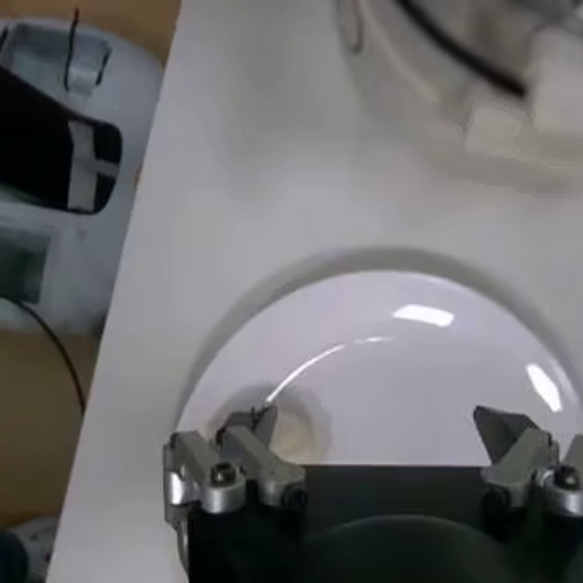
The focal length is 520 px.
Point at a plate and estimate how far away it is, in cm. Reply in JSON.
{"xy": [387, 355], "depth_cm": 40.1}
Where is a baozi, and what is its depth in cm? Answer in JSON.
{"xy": [292, 431], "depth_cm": 38.9}
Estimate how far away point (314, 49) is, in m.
0.44
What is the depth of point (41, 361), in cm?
109.3
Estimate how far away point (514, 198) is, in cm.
43.7
